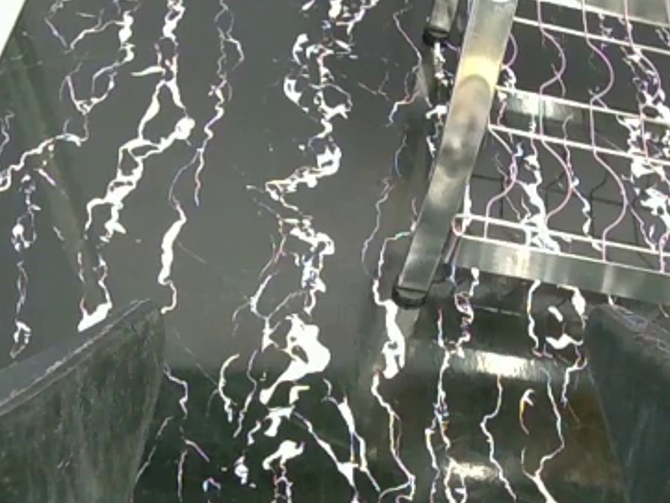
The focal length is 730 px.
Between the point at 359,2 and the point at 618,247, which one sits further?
the point at 359,2

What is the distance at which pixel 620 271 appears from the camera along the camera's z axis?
0.407 m

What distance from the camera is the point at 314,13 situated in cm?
61.2

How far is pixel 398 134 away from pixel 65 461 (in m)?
0.461

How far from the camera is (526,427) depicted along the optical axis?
42.0 cm

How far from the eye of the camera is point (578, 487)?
1.321 ft

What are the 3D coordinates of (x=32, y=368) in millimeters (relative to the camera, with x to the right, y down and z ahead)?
(-43, 17, 108)

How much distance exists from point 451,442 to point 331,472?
7.1cm

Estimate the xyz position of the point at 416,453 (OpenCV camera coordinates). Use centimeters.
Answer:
(4.6, 11.3, 40.7)

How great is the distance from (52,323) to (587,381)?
0.322 metres

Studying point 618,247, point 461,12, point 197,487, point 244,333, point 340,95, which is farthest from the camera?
point 461,12

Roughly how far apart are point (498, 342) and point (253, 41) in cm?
31.3

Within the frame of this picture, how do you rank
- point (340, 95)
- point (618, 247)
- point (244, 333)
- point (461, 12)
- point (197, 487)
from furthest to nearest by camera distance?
point (461, 12), point (340, 95), point (618, 247), point (244, 333), point (197, 487)

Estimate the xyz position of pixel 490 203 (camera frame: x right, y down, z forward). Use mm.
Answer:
(112, -35, 513)

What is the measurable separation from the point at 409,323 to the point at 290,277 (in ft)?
0.265

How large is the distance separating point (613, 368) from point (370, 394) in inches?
11.84

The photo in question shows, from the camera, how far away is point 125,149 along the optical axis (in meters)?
0.511

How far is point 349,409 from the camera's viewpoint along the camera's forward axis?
419 mm

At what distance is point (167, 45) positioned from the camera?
57.3 cm

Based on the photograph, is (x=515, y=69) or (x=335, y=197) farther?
(x=515, y=69)

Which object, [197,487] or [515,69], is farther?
[515,69]

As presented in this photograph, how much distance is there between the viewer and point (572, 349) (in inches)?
17.78

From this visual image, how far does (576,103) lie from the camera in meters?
0.569
